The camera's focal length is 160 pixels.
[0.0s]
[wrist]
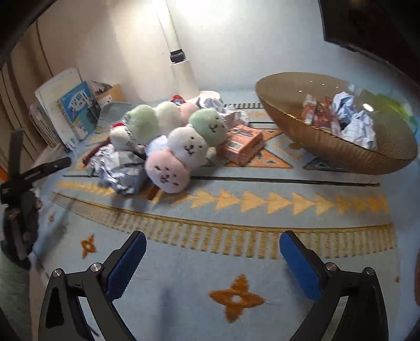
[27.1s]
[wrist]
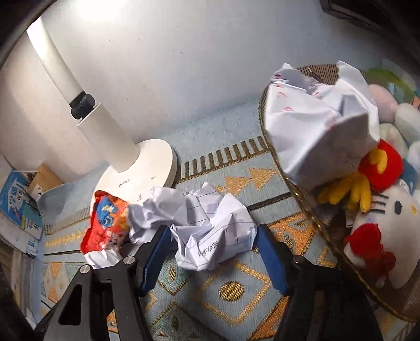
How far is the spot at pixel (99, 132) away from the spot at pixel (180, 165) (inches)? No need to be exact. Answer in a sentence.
The spot at pixel (99, 132) and the spot at pixel (180, 165) are 5in apart.
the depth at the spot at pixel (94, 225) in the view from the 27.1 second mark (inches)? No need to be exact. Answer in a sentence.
The distance between the camera and the spot at pixel (94, 225) in the view from the 27.1 second mark comes out to 5in.
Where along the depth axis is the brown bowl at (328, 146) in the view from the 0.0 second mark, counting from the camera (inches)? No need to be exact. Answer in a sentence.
The distance from the camera to the brown bowl at (328, 146) in the view from the 0.0 second mark is 4in.
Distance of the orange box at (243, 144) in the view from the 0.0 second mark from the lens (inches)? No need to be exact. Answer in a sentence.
Seen from the camera, the orange box at (243, 144) in the view from the 0.0 second mark lies at a depth of 8in.
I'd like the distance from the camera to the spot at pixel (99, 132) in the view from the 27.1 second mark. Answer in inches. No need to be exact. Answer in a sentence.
As far as I can tell, the spot at pixel (99, 132) in the view from the 27.1 second mark is 7in from the camera.
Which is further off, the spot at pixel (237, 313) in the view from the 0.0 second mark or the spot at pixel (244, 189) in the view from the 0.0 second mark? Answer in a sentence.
Out of the spot at pixel (237, 313) in the view from the 0.0 second mark and the spot at pixel (244, 189) in the view from the 0.0 second mark, the one further from the camera is the spot at pixel (244, 189) in the view from the 0.0 second mark.
